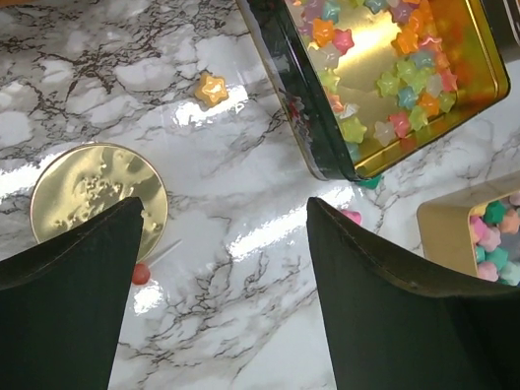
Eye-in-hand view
### Which of the orange star at x=211, y=92 and the pink candy at x=487, y=269 is closer to the fingertips of the robot arm? Format: JSON
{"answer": "orange star"}

### Is the gold round lid positioned to the left or right of the gripper in this frame? Format: JSON
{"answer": "left"}

### Would the gold round lid remain out ahead of the end effector after it moves 1 in forward? Format: JSON
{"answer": true}

